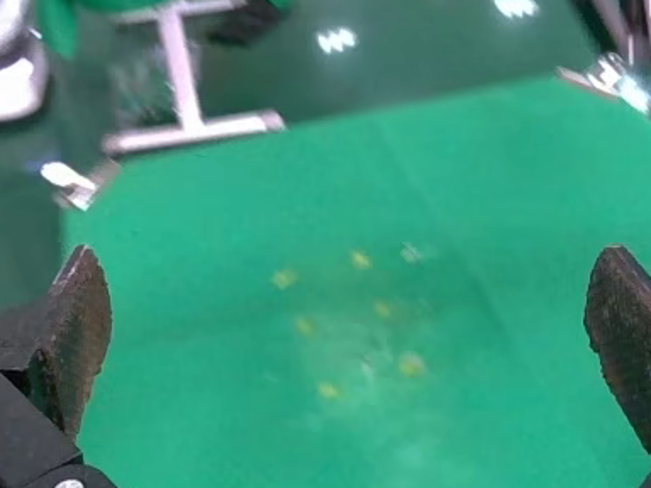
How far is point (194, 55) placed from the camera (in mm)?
2248

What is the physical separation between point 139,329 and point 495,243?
0.305 meters

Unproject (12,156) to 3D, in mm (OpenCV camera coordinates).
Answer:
(-888, -248, 2055)

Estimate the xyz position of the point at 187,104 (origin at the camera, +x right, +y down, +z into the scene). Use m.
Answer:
(-0.365, -0.369, 1.928)

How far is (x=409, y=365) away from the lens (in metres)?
0.537

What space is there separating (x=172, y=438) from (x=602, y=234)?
1.309 ft

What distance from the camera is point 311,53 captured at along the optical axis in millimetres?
2265

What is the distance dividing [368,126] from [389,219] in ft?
0.530

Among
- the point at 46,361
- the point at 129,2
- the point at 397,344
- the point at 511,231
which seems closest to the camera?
the point at 46,361

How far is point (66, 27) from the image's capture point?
162.8cm

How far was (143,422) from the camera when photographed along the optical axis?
502 millimetres

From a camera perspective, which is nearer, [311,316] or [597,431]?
[597,431]

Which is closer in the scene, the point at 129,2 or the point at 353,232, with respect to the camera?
the point at 353,232

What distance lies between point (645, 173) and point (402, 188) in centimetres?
23.4

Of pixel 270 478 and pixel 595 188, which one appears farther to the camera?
pixel 595 188

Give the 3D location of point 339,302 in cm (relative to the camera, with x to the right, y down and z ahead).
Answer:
(1.1, 4.6, 58.6)

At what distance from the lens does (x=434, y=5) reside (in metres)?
2.507

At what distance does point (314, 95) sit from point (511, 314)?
5.154ft

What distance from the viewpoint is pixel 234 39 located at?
233.3cm

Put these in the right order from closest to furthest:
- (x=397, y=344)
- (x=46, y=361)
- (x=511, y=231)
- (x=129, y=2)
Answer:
1. (x=46, y=361)
2. (x=397, y=344)
3. (x=511, y=231)
4. (x=129, y=2)

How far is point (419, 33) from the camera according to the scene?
7.730 feet

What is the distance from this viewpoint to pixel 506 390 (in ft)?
1.703

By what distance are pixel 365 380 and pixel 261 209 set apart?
0.713 ft
